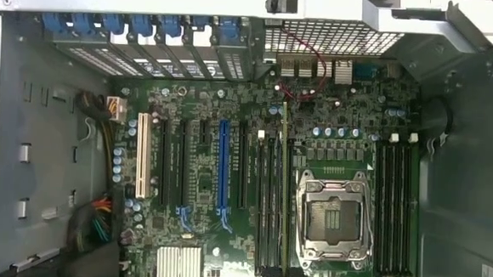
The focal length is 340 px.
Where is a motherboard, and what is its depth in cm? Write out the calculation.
Location: (225, 166)
Endpoints: (125, 200), (417, 187)
Size in pixels = √((417 - 125)² + (200 - 187)²) = 292 px
Actual size ≈ 30.5 cm
Depth = focal length · actual size / size in pixels = 340 · 30.5 / 292 = 35.5 cm
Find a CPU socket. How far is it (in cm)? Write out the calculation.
Location: (332, 222)
Endpoints: (333, 260), (334, 180)
Size in pixels = √((334 - 333)² + (260 - 180)²) = 80 px
Actual size ≈ 8.4 cm
Depth = focal length · actual size / size in pixels = 340 · 8.4 / 80 = 35.7 cm
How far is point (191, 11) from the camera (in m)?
0.203
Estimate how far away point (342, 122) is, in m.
0.353
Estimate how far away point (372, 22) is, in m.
0.214
